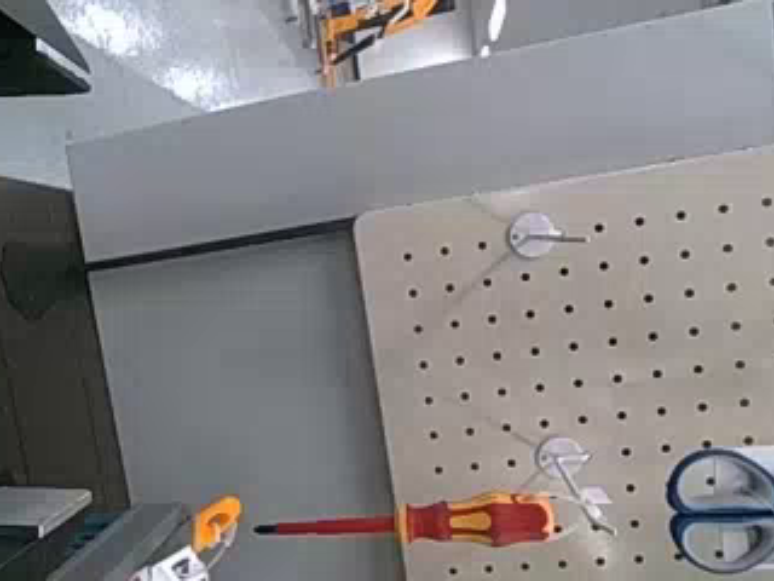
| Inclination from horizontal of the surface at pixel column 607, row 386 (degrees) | 1 |
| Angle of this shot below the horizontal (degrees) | 84 |
